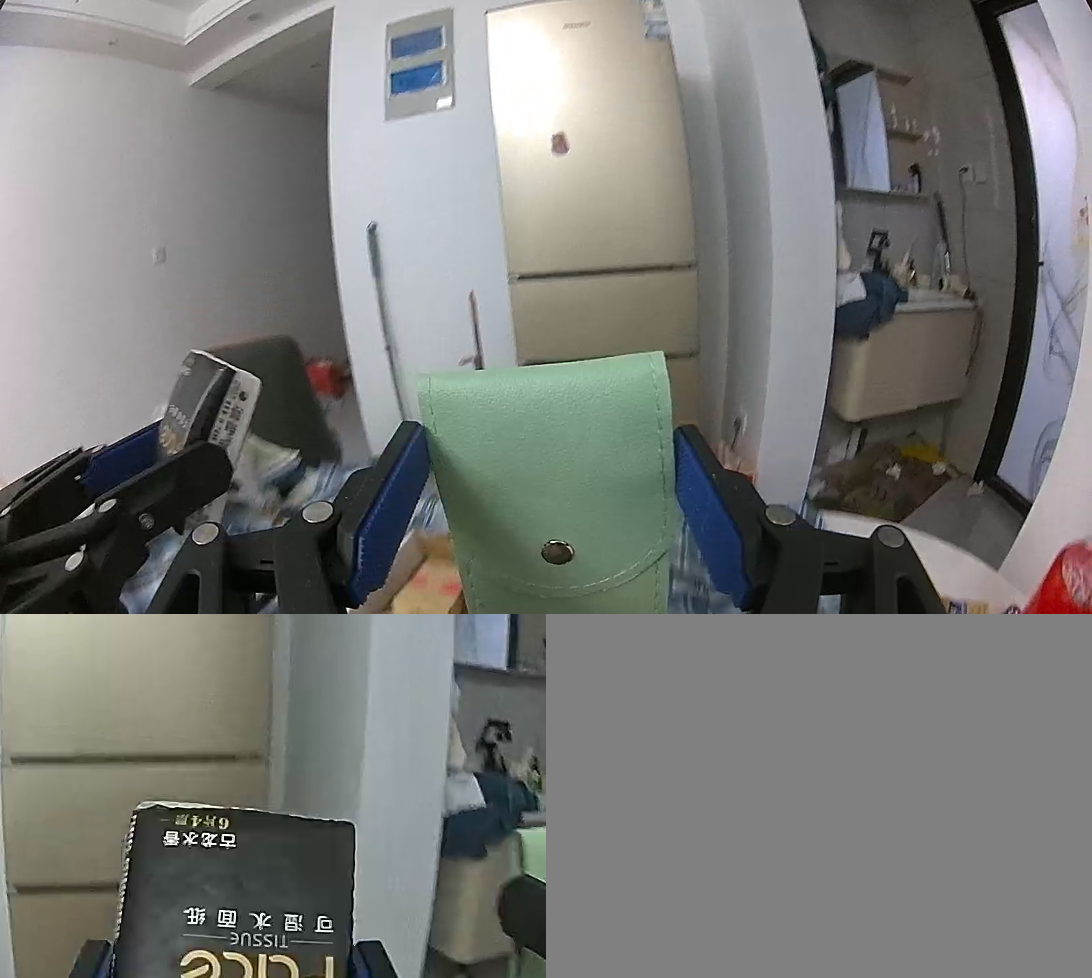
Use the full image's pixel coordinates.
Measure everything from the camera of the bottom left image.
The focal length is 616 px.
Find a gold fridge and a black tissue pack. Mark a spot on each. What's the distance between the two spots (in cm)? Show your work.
Gold fridge: pixel (134, 623), depth ≈ 111.5 cm
Black tissue pack: pixel (234, 973), depth ≈ 10.6 cm
Difference across the image ≈ 40.3 cm
Depth difference = 111.5 − 10.6 = 100.9 cm
Distance = √(difference across the image² + depth difference²) = √(40.3² + 100.9²) = 108.7 cm
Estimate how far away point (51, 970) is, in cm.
117.6
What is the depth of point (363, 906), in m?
1.461
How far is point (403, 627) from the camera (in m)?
1.373
